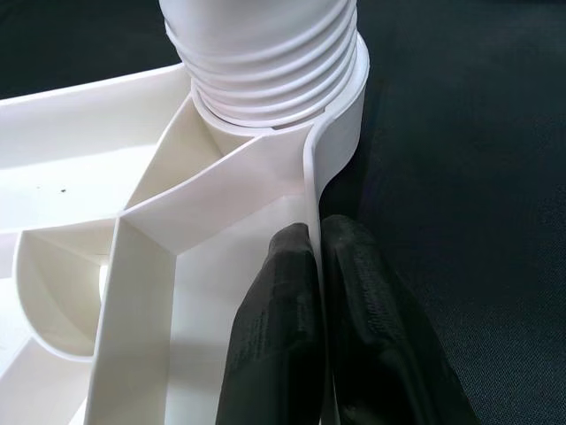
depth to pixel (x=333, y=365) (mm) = 69
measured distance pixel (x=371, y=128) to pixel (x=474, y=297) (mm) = 76
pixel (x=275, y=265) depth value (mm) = 69
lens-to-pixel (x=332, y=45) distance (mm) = 95
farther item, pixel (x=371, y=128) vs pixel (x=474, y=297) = pixel (x=371, y=128)
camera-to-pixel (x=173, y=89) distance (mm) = 147
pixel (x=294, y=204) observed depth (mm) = 140
